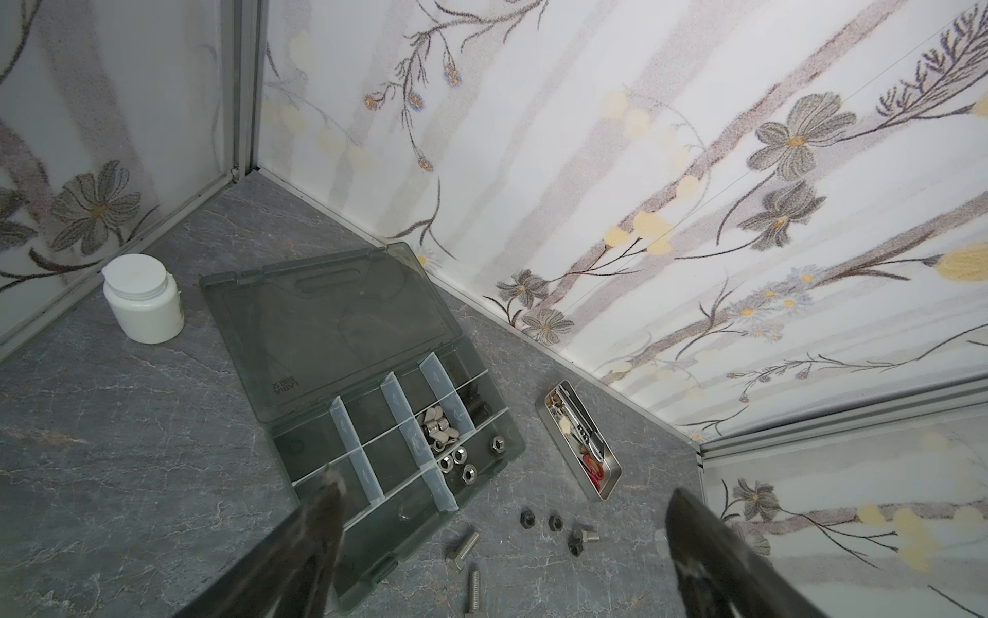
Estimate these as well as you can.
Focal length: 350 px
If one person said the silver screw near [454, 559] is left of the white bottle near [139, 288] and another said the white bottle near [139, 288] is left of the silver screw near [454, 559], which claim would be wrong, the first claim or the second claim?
the first claim
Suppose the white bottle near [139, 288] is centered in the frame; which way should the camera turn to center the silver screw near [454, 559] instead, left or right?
right
